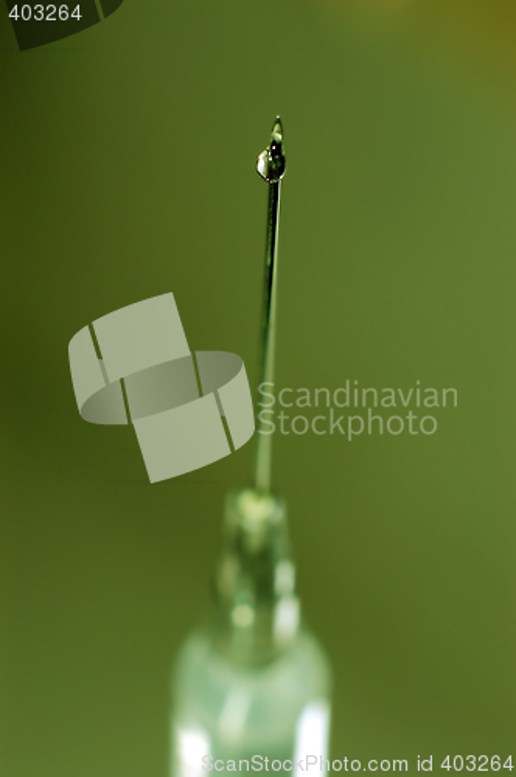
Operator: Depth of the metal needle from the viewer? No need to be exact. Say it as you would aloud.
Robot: Six centimetres.
